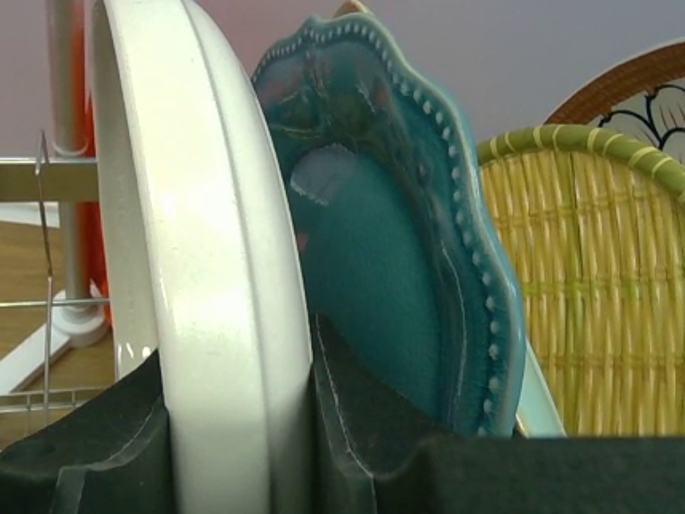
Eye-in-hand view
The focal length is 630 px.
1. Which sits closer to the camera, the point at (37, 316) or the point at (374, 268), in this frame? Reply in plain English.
The point at (374, 268) is the nearer one.
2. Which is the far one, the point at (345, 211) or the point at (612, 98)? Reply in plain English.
The point at (612, 98) is deeper.
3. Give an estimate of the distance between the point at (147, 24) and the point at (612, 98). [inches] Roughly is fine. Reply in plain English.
About 9 inches apart.
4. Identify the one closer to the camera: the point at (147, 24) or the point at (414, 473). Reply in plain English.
Pretty sure it's the point at (414, 473).
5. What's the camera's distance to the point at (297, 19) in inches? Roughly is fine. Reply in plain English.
It's 22 inches away.
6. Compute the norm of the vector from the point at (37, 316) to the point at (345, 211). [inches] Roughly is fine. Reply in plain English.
Straight line: 21 inches.
